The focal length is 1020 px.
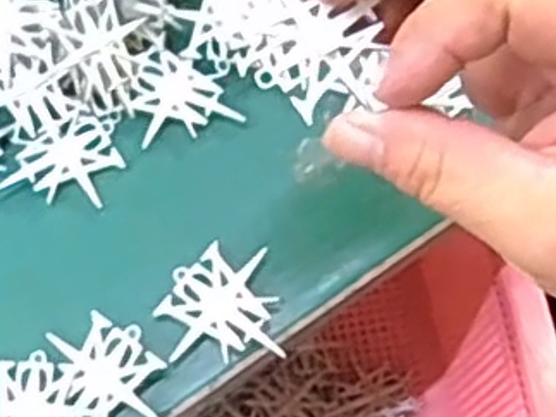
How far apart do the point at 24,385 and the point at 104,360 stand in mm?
25

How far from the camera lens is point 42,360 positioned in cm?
30.2

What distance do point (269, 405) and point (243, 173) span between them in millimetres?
138

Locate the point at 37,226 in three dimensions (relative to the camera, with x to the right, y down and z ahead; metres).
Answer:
(-0.077, 0.006, 0.320)

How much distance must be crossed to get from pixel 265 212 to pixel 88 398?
79mm

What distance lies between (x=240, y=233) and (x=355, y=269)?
0.037 m

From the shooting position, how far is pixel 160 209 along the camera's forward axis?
12.71 inches

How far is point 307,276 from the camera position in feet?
1.030

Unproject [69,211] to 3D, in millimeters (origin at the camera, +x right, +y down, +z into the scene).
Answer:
(-67, 1, 321)

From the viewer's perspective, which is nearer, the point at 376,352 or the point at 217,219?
the point at 217,219

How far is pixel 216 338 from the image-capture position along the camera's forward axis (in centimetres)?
30.3

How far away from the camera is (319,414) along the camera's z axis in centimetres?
42.5

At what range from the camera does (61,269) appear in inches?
12.38

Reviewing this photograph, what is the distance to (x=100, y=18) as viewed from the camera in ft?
1.039

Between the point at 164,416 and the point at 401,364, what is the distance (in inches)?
6.78

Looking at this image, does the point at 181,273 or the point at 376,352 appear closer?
the point at 181,273

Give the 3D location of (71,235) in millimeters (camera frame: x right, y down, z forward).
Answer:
(-65, 8, 319)

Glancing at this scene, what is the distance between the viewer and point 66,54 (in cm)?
31.6

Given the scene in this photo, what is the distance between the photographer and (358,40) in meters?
0.237

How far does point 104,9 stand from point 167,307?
0.095 metres
